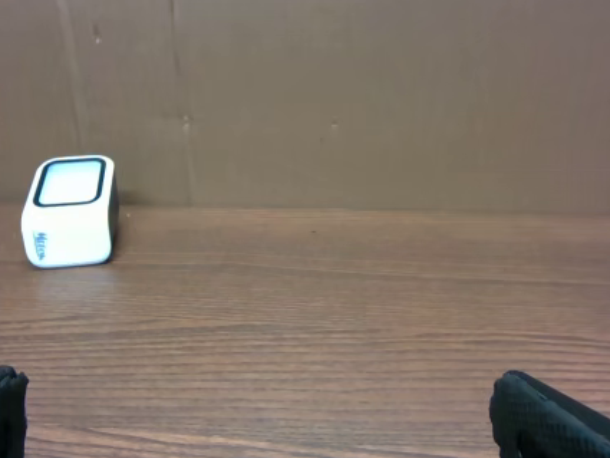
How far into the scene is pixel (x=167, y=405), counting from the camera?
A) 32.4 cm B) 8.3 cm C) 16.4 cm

A

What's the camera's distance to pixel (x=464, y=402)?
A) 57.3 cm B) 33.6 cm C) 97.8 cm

B

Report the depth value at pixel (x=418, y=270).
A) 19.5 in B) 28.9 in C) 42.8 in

A

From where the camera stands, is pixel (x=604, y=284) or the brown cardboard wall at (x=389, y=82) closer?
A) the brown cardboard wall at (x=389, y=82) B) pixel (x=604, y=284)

B

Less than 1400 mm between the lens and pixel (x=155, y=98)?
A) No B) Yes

B

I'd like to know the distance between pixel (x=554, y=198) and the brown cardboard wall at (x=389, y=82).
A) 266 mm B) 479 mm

A

